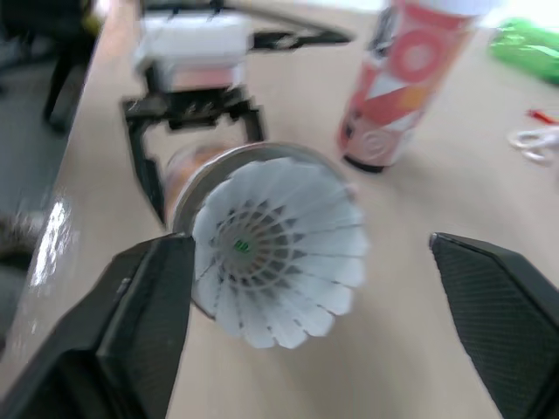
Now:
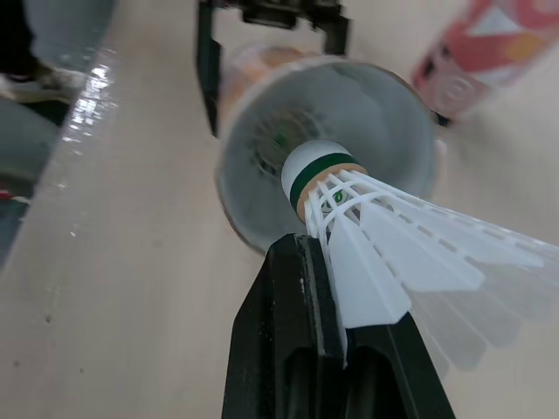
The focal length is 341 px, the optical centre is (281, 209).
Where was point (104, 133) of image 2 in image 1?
[69, 266]
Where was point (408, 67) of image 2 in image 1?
[331, 134]
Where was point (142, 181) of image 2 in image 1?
hidden
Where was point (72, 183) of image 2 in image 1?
[45, 322]
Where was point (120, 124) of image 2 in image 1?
[85, 252]
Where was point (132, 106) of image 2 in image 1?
[93, 232]
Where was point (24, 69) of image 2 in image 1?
out of view
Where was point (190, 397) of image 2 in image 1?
out of view
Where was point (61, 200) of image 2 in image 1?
[36, 343]
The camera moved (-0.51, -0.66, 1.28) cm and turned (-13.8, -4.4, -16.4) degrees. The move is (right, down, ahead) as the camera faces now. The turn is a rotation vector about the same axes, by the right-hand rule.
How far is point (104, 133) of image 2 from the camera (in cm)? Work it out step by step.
Match in image 1: (69, 266)
Lens distortion: small
Without the rotation = (69, 266) rotated by (13.8, 4.4, 16.4) degrees = (106, 127)
Shift in y = 127 − 133 = -6 px, too small to triangulate
Estimated depth ≈ 21.2 cm
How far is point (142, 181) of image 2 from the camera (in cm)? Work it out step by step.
Match in image 1: hidden, so can't triangulate
Estimated depth ≈ 20.6 cm
